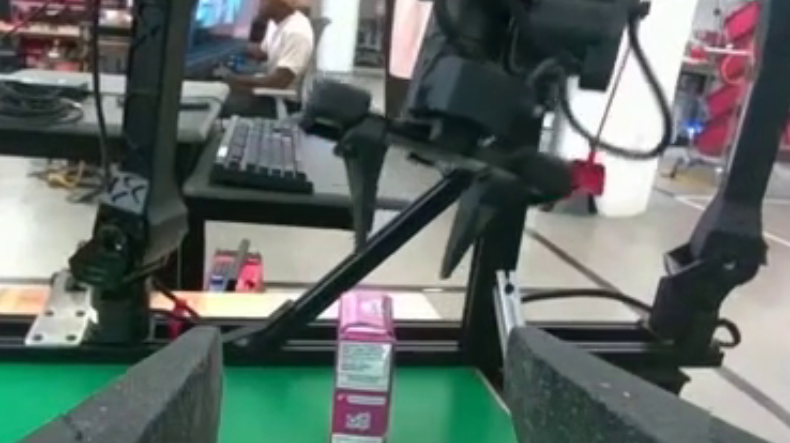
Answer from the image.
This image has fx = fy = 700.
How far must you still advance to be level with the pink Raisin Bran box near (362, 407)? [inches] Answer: Something like 13.1 in.
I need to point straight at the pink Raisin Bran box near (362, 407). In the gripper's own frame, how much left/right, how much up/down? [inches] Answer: It's 1.2 in to the right and 9.2 in down.
